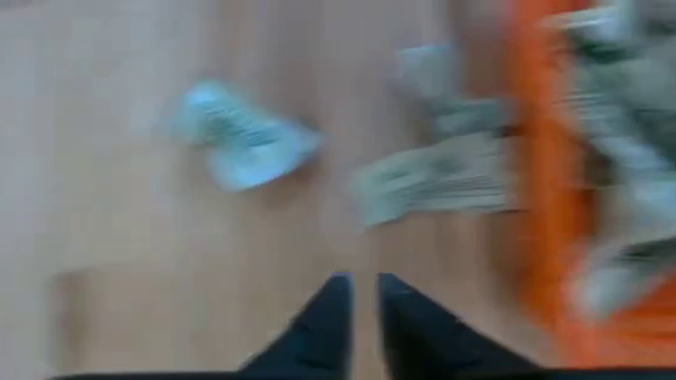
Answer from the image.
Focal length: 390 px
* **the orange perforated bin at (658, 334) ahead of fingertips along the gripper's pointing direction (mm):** 15
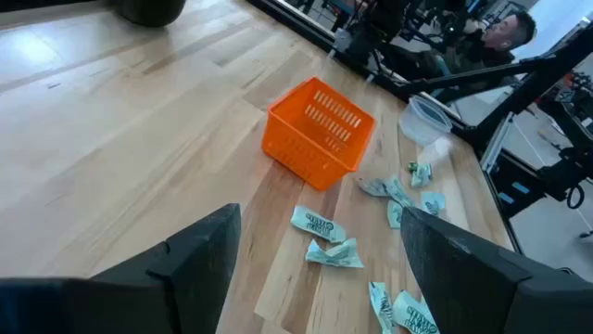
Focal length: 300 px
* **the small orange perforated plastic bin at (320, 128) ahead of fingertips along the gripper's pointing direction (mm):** 342
